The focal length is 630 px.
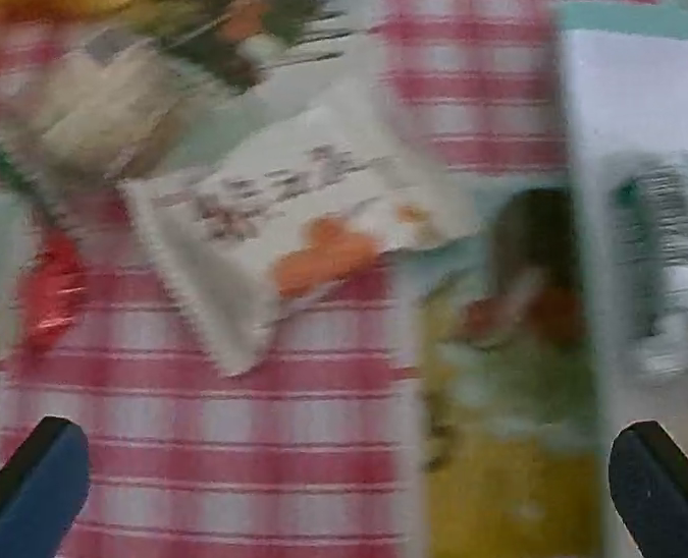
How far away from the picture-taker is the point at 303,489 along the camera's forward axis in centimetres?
16.7

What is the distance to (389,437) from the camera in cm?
17.2

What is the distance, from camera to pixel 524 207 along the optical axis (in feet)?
0.64

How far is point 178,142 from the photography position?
0.671 feet

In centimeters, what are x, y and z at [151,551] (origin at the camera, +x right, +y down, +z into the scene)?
(-5.4, 7.8, 16.1)

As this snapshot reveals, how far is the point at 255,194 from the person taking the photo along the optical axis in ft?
0.58

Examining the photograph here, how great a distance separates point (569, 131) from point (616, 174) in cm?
3.2

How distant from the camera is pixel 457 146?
0.20 m

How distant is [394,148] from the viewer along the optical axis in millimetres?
187

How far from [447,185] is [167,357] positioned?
0.10 m

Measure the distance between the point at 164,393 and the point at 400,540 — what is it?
7.9cm

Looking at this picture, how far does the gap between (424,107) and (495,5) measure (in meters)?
0.06

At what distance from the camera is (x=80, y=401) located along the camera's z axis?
0.576ft

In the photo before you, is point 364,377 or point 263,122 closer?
point 364,377

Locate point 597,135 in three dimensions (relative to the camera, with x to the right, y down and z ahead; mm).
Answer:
(87, -48, 198)

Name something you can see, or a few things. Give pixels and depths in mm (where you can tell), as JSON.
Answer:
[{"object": "teal-rimmed white tray", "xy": [589, 91]}, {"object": "white packet", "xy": [294, 213], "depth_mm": 174}]

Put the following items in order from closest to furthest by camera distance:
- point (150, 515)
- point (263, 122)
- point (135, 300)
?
point (150, 515), point (135, 300), point (263, 122)

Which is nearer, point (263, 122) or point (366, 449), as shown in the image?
point (366, 449)
